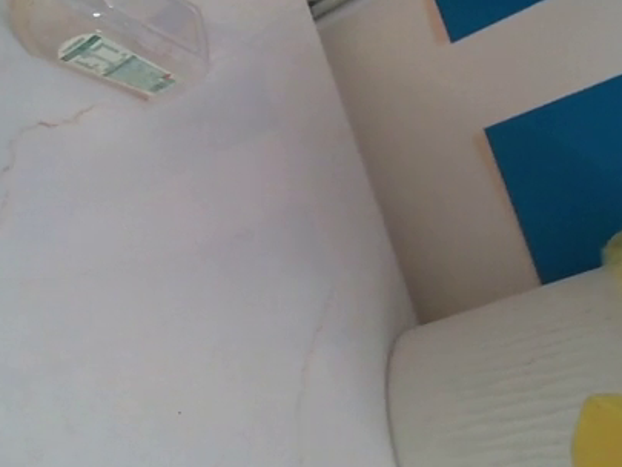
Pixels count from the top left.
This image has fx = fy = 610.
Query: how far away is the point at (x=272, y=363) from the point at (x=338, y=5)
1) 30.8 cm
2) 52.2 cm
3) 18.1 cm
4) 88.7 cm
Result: 2) 52.2 cm
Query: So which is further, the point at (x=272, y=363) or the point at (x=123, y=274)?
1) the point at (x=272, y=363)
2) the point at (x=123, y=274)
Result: 1) the point at (x=272, y=363)
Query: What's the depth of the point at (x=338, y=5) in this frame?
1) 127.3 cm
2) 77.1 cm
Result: 2) 77.1 cm
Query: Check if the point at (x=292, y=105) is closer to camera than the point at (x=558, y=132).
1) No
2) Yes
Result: 2) Yes
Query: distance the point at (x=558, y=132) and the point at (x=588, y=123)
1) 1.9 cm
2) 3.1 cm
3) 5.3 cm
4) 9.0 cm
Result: 2) 3.1 cm
